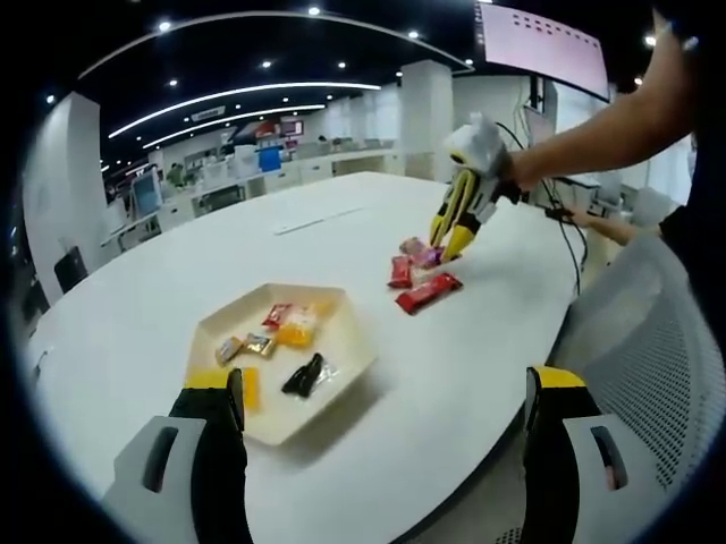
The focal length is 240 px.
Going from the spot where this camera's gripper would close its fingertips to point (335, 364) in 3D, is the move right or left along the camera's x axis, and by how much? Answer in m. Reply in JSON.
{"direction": "left", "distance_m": 0.041}

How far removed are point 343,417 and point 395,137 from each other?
575.4cm

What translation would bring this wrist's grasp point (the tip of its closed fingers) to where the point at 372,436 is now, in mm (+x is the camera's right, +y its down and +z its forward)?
(-2, 87, 39)

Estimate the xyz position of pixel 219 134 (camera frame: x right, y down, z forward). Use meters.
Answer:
(-4.526, -3.883, 4.872)

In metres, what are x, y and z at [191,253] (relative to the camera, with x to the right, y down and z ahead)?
(-0.509, -0.047, 0.504)

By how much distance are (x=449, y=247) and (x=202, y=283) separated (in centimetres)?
44.7

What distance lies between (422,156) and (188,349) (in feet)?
14.748

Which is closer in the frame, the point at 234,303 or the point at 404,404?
the point at 404,404

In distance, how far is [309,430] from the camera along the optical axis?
0.550ft

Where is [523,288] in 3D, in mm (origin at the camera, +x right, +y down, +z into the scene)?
(226, 28, 324)

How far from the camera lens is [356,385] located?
210 millimetres

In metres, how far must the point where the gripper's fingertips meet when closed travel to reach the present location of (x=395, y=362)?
0.120

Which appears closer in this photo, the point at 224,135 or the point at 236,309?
the point at 236,309

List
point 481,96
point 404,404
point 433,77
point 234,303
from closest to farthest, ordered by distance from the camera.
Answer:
point 404,404
point 234,303
point 433,77
point 481,96

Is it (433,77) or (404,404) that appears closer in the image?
(404,404)

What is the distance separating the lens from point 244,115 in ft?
15.671

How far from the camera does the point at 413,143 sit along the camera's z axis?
4213 millimetres

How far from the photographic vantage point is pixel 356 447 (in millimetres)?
155

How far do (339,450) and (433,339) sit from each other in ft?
0.515

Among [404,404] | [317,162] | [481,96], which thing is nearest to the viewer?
[404,404]

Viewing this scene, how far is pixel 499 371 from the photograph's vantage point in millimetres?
210

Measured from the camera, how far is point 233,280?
37.9 centimetres

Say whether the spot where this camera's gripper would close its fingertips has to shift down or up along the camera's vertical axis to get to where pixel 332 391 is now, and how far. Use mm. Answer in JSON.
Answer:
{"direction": "down", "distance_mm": 60}

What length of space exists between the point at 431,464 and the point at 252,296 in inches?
11.19

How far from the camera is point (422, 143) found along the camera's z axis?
13.267ft

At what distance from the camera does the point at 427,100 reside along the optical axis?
355.0 centimetres

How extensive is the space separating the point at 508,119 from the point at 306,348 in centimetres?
516.5
